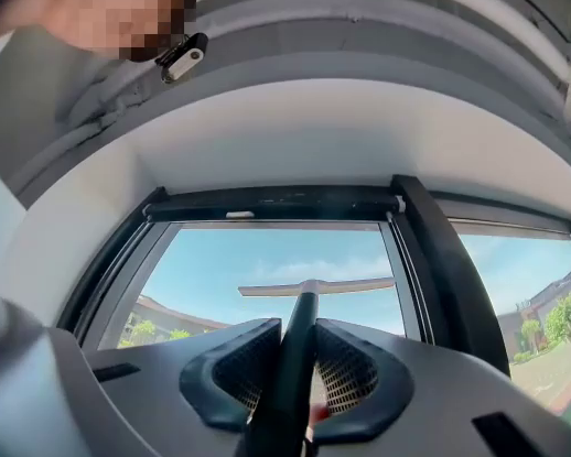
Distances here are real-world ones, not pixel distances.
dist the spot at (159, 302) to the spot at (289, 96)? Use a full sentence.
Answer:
The distance separating the spot at (159, 302) and the spot at (289, 96) is roughly 64.9 centimetres.
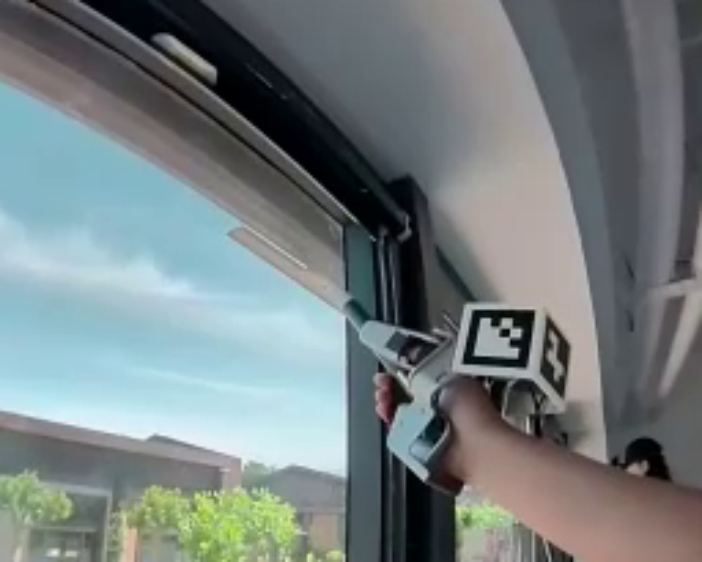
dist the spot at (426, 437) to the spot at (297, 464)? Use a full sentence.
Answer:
The distance separating the spot at (426, 437) and the spot at (297, 464) is roughly 21.3 centimetres.
